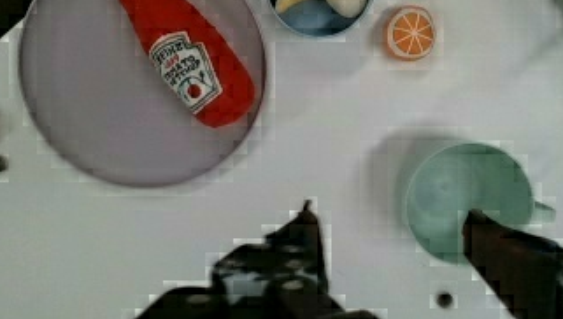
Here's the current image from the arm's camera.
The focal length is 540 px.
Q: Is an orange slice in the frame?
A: yep
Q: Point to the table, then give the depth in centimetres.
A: 128,226, 58.4 centimetres
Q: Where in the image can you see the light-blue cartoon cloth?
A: not in frame
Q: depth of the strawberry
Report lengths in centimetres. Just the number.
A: can't see any strawberry
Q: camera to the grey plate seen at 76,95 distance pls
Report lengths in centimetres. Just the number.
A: 57.1
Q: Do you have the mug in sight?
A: yep
